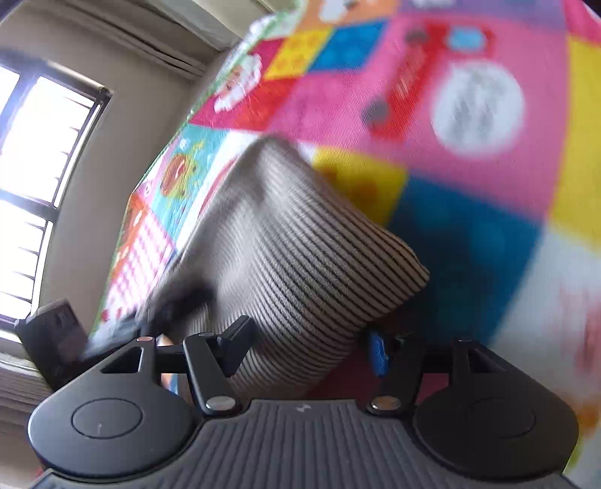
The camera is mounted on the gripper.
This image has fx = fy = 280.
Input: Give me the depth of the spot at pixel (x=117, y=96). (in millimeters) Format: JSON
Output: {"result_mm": 1007}
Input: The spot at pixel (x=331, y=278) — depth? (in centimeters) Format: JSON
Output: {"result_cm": 12.0}
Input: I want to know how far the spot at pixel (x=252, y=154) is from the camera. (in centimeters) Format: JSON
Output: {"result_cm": 17.6}
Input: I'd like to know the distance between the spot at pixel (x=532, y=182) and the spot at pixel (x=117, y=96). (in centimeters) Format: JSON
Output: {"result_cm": 158.0}
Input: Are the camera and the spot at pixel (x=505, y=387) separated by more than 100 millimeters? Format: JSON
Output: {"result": false}
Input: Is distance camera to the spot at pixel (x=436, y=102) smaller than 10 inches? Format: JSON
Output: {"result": true}
